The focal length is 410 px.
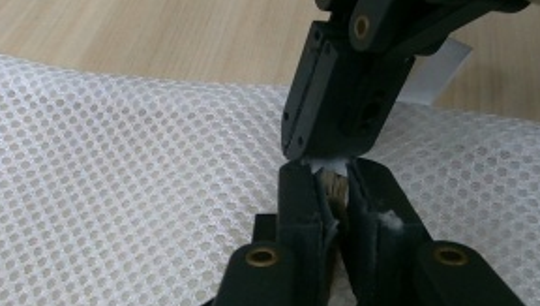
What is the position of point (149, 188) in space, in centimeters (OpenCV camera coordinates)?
(-3.7, 1.1, 12.9)

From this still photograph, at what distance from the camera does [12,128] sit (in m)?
0.144

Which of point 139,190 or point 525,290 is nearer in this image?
point 525,290

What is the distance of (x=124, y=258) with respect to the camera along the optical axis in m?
0.120

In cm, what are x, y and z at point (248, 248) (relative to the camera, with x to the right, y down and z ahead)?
(-0.4, 1.7, 7.2)

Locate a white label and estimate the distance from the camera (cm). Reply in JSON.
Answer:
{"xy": [439, 70], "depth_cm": 13.0}

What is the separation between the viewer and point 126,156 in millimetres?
136

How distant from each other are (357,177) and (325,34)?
0.035 m

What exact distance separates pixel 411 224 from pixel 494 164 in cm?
5.8

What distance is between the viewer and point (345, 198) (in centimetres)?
9.5

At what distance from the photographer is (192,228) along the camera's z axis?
12.1 cm

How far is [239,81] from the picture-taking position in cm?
15.3

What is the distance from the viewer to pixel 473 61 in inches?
5.73

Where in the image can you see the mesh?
(89,171)

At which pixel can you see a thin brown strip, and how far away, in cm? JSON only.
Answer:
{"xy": [332, 190], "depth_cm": 9.7}

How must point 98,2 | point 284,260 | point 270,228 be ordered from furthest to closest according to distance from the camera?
1. point 98,2
2. point 270,228
3. point 284,260

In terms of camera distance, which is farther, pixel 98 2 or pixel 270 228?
pixel 98 2

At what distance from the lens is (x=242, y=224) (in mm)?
118

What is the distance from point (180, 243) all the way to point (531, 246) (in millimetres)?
97

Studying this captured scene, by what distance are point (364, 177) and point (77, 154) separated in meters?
0.097
